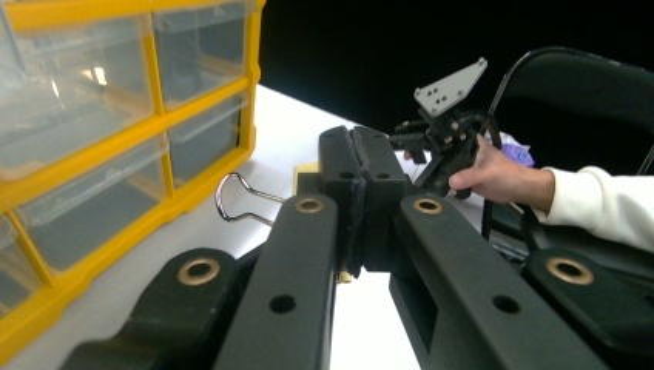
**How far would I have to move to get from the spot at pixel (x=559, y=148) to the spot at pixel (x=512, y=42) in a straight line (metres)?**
Estimated: 0.400 metres.

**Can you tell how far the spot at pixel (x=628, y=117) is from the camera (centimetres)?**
Approximately 97.8 centimetres.

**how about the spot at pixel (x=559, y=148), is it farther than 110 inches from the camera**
no

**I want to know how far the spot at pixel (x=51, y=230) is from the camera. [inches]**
Approximately 9.2 inches.

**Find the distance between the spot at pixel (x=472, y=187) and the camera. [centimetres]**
41.1 centimetres from the camera.

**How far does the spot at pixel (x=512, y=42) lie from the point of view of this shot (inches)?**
About 44.8 inches.

